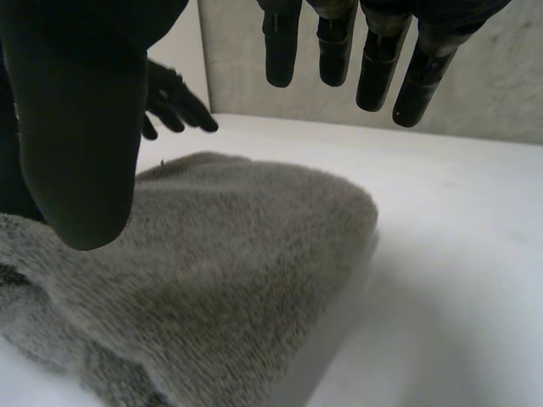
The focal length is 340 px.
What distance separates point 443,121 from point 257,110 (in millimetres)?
442

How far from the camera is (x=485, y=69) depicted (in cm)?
52.1

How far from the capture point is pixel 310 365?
0.589 feet

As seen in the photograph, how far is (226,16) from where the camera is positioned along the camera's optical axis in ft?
2.69

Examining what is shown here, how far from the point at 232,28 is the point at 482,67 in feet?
1.84

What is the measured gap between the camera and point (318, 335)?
197 mm

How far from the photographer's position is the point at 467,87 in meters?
0.55

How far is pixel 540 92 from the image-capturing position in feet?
1.60

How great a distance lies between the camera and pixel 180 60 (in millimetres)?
844

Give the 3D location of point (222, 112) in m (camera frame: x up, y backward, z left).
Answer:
(0.248, -0.937, 0.128)

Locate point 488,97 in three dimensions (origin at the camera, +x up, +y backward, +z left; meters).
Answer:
(0.165, -0.531, -0.352)

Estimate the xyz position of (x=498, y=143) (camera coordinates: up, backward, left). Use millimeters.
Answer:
(91, -530, -368)

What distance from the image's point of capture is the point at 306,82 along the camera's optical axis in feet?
2.42

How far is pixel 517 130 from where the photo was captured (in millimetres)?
520

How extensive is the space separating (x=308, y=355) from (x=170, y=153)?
0.54 meters

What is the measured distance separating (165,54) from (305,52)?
347mm

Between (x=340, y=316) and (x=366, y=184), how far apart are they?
0.755ft
